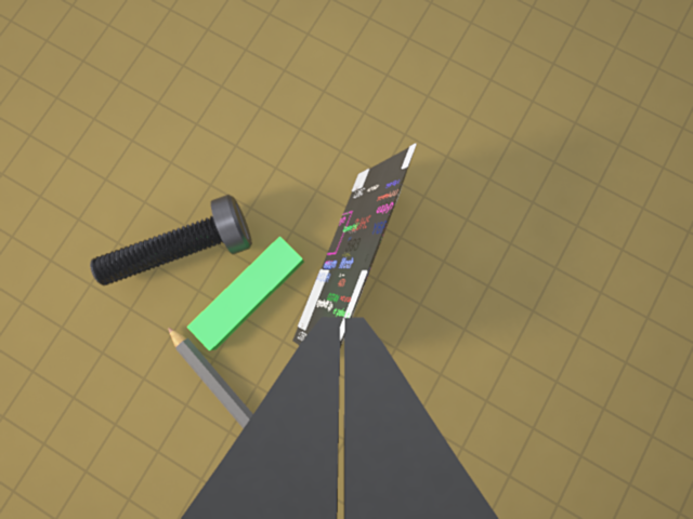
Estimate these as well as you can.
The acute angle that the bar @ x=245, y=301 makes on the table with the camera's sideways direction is 45°.
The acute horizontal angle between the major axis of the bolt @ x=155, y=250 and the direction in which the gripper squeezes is 21°.
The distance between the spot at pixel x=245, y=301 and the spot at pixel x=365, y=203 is 3.1 inches.
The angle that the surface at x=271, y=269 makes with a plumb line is 90°.
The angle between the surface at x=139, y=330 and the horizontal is 0°.
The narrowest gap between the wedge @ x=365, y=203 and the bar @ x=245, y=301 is 0.4 inches.
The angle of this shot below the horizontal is 81°.
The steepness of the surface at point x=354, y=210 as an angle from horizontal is 68°.
